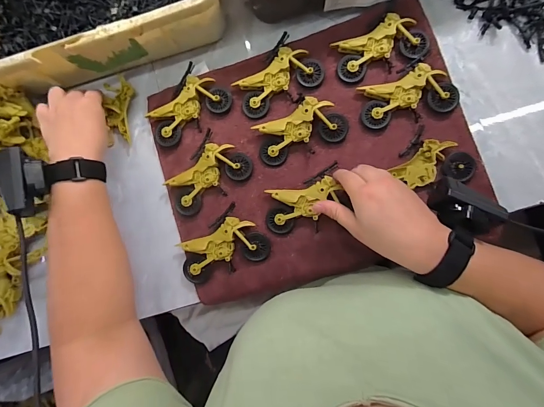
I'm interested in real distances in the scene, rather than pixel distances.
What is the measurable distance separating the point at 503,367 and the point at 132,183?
0.461 metres

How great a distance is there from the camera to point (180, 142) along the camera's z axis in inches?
17.34

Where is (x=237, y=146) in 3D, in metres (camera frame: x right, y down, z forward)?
(-0.047, -0.079, 0.433)

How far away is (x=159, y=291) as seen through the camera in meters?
0.443

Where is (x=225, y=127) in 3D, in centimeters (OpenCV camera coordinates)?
(-6.5, -10.7, 43.9)

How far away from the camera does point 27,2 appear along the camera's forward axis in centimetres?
45.0

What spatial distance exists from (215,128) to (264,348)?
0.293m

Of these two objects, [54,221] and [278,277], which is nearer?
[54,221]

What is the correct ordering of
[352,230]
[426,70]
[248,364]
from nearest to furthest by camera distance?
1. [248,364]
2. [352,230]
3. [426,70]

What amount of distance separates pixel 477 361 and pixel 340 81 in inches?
13.58

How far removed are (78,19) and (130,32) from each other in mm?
154

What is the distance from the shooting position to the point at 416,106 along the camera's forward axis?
0.396 meters

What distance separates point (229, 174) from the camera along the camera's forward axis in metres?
0.424

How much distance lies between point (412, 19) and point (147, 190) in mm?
424

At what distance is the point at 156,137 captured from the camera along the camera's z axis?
0.444m

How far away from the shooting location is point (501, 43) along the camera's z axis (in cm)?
40.5

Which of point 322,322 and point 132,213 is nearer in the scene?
point 322,322

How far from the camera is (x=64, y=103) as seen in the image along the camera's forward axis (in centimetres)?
39.5

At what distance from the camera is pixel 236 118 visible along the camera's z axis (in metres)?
0.437

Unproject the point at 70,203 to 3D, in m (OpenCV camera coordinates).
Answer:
(-0.219, 0.000, 0.341)

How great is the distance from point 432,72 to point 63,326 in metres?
0.503

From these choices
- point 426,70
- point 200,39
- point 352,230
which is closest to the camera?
point 352,230

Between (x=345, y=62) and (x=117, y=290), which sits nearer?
(x=117, y=290)
